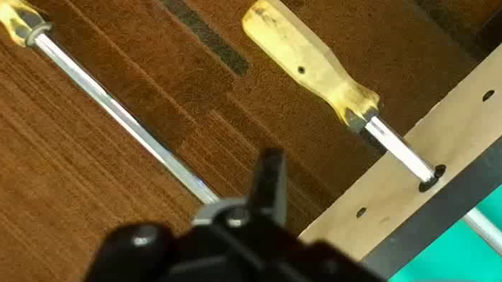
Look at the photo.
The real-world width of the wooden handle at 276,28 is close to 3.6 centimeters.
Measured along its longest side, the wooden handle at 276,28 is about 12.4 centimeters.
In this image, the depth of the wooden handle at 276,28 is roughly 39.7 centimeters.
